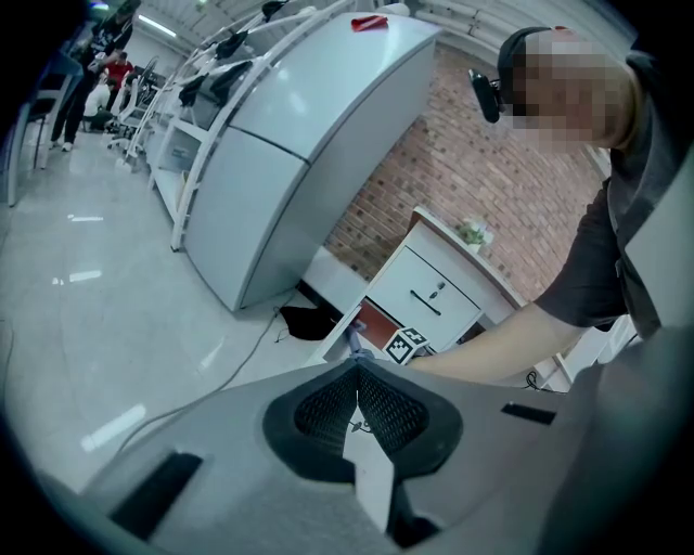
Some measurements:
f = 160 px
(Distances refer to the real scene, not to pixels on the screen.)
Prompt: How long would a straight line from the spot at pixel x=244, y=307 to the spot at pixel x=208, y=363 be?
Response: 31.5cm

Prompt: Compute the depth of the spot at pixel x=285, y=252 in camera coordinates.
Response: 68.3cm

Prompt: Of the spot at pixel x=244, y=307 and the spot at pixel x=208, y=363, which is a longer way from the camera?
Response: The spot at pixel x=244, y=307

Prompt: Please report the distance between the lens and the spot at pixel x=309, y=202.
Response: 58.4cm

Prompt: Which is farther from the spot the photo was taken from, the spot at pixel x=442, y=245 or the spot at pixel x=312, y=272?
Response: The spot at pixel x=312, y=272

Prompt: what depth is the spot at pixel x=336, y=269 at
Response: 106.5cm

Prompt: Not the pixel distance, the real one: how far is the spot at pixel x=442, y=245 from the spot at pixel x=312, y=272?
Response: 85.2cm

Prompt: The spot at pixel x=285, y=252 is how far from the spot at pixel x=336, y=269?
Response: 43.1cm

